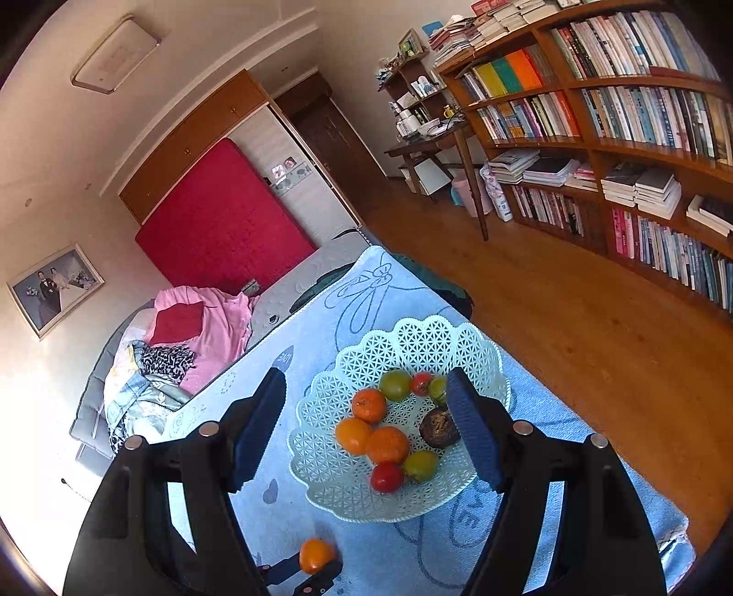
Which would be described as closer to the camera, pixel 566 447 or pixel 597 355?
pixel 566 447

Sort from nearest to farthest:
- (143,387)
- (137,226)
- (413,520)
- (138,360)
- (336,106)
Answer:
(413,520)
(143,387)
(138,360)
(137,226)
(336,106)

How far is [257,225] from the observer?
291.5cm

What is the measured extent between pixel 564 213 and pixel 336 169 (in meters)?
4.619

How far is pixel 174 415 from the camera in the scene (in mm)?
659

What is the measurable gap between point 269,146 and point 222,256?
1429 millimetres

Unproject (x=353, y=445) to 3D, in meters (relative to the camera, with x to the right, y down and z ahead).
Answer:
(-0.009, 0.139, 0.245)

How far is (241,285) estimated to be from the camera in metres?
3.116

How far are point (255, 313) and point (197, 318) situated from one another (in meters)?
0.482

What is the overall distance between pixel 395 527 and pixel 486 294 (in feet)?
4.410

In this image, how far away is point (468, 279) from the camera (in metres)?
1.537

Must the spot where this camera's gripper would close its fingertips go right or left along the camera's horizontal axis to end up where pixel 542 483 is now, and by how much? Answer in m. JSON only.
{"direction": "right", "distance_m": 0.044}

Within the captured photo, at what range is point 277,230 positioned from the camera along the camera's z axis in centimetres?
298.3

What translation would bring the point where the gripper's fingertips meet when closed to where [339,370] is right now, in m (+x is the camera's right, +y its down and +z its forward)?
(-0.029, 0.045, 0.192)

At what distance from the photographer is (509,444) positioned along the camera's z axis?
68mm

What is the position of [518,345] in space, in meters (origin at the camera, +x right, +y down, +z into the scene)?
(0.632, 0.185, 1.017)

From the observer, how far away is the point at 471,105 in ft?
4.083

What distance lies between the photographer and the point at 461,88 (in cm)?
122.3

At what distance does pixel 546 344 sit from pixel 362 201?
427.5 centimetres

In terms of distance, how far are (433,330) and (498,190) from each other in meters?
1.707

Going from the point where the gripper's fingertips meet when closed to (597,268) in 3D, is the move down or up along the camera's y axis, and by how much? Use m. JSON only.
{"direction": "up", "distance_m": 0.188}

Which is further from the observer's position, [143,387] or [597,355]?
[143,387]

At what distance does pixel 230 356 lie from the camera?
1.545 meters

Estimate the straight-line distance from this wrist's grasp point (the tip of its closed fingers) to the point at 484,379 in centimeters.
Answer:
14.7

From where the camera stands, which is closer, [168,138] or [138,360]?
[138,360]

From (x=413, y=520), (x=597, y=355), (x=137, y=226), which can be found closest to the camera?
(x=413, y=520)

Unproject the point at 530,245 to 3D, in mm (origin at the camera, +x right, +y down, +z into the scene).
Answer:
(971, -319, 1409)
